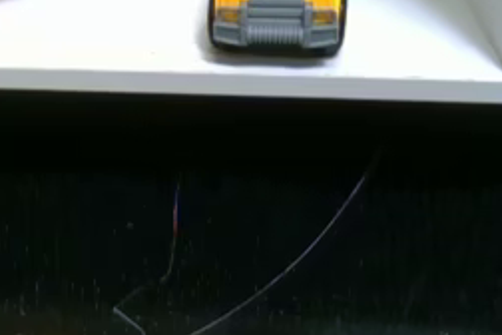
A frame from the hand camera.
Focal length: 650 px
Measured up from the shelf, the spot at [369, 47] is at 0.0 centimeters.
